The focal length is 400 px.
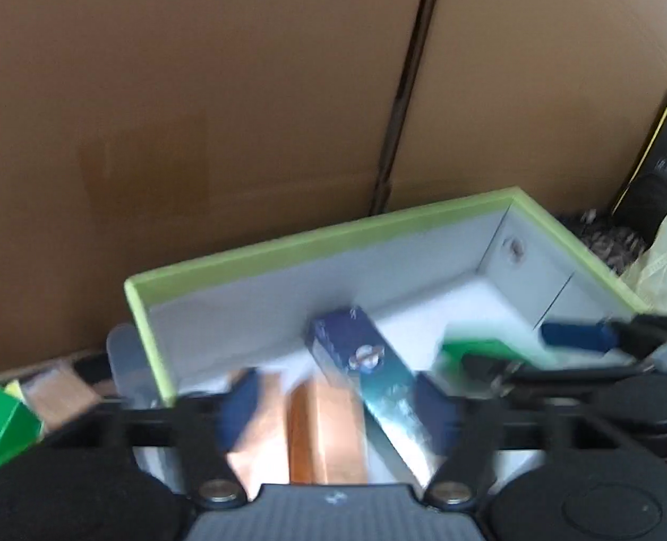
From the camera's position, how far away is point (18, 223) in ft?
0.515

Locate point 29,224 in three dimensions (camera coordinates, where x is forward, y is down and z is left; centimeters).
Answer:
(16.2, -2.6, 15.9)

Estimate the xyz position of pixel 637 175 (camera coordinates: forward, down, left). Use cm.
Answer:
(50.5, -16.4, -50.8)

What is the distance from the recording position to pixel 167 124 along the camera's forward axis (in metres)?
0.176

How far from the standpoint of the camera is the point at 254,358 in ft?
0.787

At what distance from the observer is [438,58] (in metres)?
0.226

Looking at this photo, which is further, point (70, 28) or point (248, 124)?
point (248, 124)

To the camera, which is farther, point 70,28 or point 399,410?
point 399,410

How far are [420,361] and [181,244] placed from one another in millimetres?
174

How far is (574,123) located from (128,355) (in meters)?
0.460

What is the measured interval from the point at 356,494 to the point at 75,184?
7.48 inches

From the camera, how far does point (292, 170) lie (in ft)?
0.779

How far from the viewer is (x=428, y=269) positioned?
0.285 metres

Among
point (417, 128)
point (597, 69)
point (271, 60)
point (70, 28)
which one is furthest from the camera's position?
point (597, 69)

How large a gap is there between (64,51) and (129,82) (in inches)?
1.47

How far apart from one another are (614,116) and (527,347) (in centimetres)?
33.9

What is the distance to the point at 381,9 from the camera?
18.9cm

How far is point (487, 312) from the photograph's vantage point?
308 mm

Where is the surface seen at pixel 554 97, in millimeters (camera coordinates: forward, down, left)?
(304, -164, -207)

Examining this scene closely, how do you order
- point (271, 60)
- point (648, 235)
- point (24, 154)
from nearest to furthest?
point (24, 154) → point (271, 60) → point (648, 235)

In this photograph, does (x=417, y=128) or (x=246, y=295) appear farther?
(x=417, y=128)

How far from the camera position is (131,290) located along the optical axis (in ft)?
0.512

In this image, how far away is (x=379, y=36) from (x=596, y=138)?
0.355 meters
